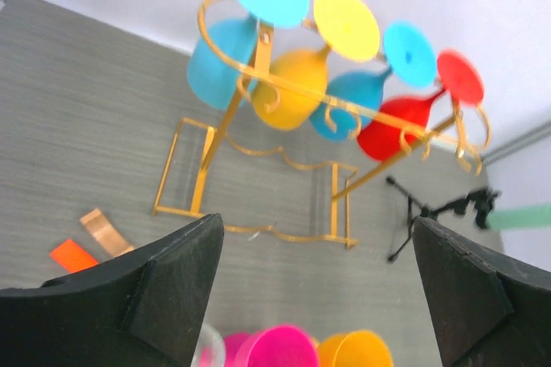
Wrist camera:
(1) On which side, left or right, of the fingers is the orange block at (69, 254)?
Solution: left
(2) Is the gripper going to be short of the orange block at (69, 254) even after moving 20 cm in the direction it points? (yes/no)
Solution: No.
